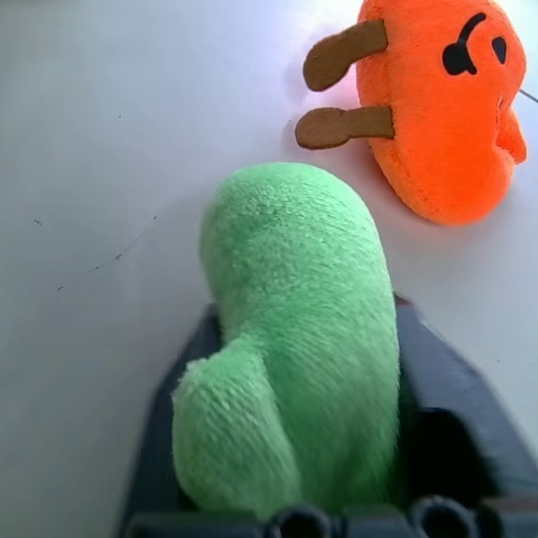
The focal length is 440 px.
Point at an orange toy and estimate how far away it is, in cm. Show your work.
Location: (442, 62)
Endpoints: (308, 112), (513, 112)
Size in pixels = 513 - 308 = 205 px
Physical size ~ 7.2 cm
Distance from the camera = focal length * physical size / size in pixels = 440 * 7.2 / 205 = 15.5 cm
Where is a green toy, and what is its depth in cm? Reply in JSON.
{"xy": [287, 415], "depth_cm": 6.0}
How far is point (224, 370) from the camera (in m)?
0.060
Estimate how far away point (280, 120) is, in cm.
17.5
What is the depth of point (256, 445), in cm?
5.7
